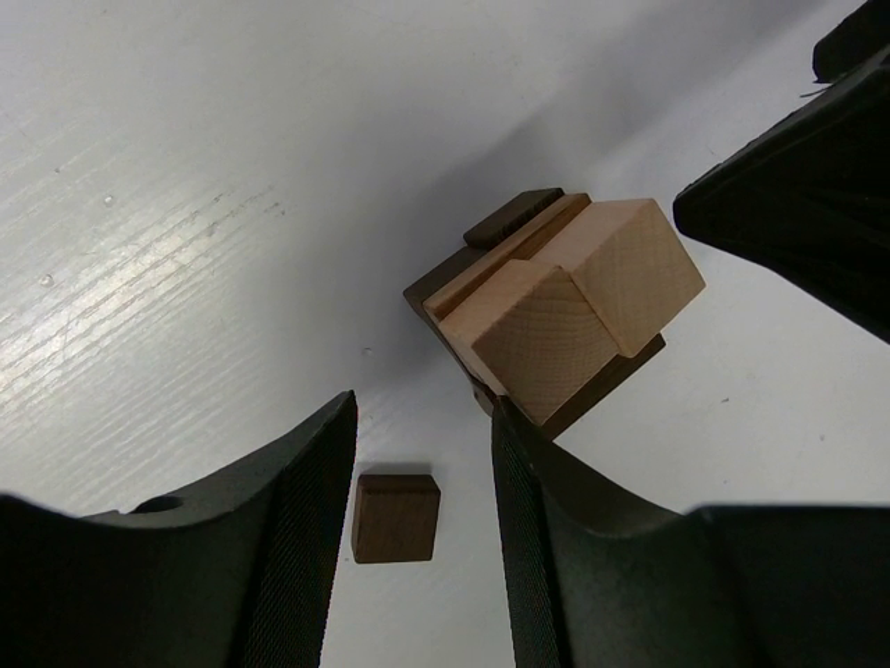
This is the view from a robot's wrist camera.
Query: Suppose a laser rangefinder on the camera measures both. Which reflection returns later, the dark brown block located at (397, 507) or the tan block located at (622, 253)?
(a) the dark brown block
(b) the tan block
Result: (a)
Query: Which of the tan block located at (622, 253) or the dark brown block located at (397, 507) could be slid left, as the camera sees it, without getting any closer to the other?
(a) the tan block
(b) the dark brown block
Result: (b)
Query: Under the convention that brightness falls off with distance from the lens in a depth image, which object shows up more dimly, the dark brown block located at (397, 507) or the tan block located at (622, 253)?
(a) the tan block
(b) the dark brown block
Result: (b)
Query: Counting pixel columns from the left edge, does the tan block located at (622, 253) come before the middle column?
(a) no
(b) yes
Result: (a)
